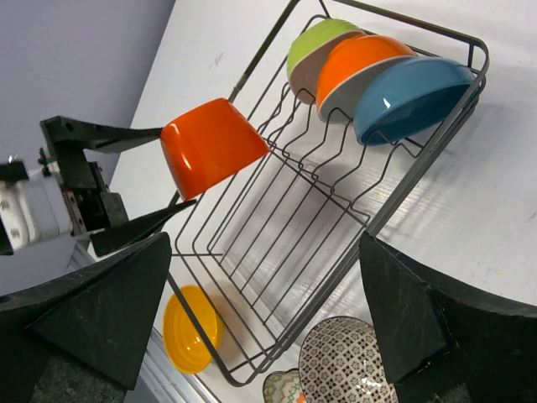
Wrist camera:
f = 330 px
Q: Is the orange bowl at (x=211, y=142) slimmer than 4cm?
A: No
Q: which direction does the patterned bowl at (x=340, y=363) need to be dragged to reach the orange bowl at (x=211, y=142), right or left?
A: Left
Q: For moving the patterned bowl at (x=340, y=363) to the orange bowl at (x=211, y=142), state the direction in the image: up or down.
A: Up
